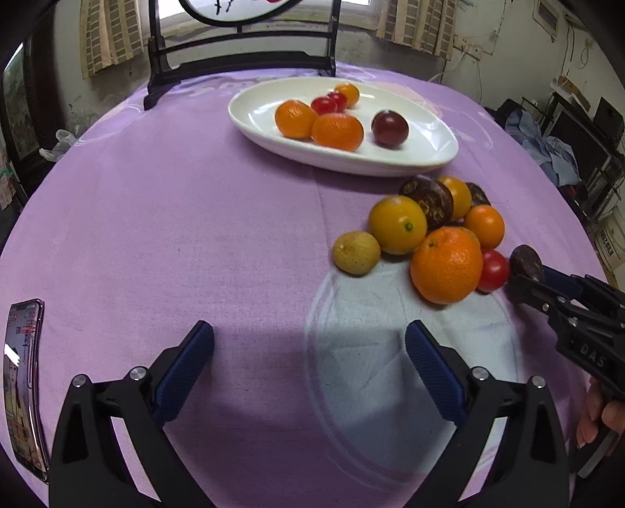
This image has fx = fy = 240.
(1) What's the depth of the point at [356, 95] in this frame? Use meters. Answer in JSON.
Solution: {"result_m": 0.263}
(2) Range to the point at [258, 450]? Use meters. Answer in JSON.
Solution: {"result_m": 0.084}
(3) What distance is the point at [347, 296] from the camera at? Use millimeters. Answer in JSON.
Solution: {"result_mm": 135}
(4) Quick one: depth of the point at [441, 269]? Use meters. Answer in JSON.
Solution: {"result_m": 0.112}
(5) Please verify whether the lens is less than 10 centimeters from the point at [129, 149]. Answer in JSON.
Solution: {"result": false}
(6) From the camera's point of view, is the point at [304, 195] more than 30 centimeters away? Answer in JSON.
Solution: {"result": false}
